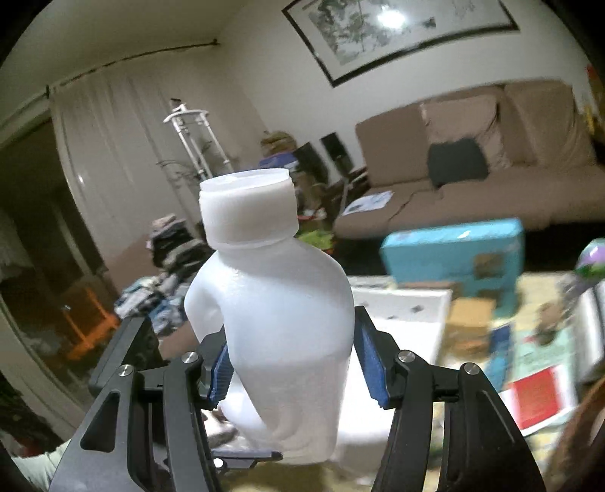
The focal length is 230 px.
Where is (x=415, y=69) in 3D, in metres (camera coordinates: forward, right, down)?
(1.087, 0.820, -1.262)

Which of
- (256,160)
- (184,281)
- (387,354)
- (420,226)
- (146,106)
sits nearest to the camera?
(387,354)

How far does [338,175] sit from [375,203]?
788 millimetres

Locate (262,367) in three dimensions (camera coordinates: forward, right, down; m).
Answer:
(0.079, -0.013, 0.044)

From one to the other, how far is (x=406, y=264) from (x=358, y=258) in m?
1.047

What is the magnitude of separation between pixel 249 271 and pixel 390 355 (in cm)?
6.2

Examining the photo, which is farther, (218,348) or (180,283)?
(180,283)

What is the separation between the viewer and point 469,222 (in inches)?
31.83

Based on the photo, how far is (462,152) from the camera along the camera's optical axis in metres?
0.969

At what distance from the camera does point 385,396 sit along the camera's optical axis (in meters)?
0.061

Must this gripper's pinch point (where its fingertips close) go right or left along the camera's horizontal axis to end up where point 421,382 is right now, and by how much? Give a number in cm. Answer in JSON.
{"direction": "right", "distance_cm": 3.9}

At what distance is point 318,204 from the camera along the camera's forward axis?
1773 millimetres

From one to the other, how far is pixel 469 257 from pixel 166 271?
1476mm

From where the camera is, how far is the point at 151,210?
144.6 centimetres

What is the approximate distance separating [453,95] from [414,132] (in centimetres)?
43.8

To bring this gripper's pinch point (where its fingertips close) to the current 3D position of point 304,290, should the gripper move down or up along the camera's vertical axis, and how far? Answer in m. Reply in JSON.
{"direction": "up", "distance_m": 0.021}

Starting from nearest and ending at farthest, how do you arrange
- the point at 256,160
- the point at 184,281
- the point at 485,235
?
1. the point at 485,235
2. the point at 184,281
3. the point at 256,160

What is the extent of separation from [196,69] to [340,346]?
2607 millimetres

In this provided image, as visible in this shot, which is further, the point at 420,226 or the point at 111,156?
the point at 111,156

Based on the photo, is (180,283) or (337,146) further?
(337,146)

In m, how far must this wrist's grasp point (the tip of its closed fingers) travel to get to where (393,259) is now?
0.392

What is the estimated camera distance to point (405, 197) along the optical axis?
1196 mm

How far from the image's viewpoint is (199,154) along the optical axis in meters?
1.265

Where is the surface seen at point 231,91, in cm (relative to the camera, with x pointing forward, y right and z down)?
(192.2, -67.7, -164.3)

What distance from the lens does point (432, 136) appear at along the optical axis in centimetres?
110.7

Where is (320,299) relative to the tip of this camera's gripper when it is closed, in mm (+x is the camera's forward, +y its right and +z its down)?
(-40, 8, -18)

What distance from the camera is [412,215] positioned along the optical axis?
101.3cm
